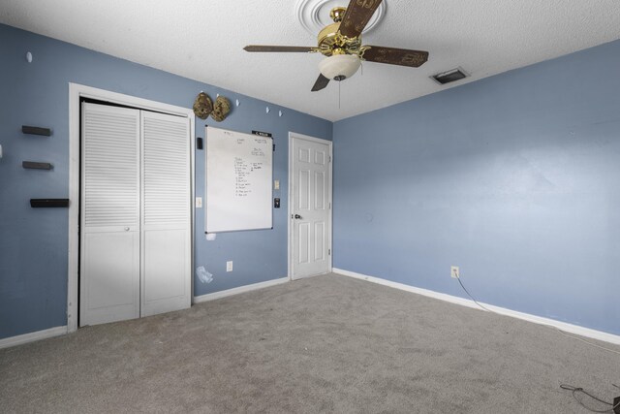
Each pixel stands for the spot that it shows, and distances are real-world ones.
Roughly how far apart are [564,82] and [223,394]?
149 inches

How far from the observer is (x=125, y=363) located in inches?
75.4

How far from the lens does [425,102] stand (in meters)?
3.45

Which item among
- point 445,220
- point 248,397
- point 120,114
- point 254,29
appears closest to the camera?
point 248,397

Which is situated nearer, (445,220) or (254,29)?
(254,29)

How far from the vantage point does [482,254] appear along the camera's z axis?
2.98 metres

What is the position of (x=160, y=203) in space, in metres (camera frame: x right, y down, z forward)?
(-1.56, -0.04, 2.79)

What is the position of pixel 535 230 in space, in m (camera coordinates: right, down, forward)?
(2.22, 0.23, 2.65)

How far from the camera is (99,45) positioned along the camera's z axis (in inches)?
93.0

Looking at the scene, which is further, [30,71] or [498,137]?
[498,137]

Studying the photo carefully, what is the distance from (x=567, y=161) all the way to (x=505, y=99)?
33.7 inches

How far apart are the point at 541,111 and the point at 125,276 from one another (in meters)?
4.34

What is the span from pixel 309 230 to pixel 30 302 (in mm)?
3103

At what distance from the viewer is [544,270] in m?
2.60

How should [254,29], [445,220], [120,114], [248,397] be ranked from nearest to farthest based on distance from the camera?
[248,397] → [254,29] → [120,114] → [445,220]

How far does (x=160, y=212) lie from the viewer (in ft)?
9.18

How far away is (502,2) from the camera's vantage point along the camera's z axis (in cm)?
185

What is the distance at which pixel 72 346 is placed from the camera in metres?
2.12

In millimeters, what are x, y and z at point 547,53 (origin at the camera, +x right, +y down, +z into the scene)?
(2188, -1408, 2471)

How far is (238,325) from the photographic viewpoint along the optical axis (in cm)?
252

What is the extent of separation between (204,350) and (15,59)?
2755 millimetres

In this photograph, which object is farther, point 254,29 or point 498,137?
point 498,137

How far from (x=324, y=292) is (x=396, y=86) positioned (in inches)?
106
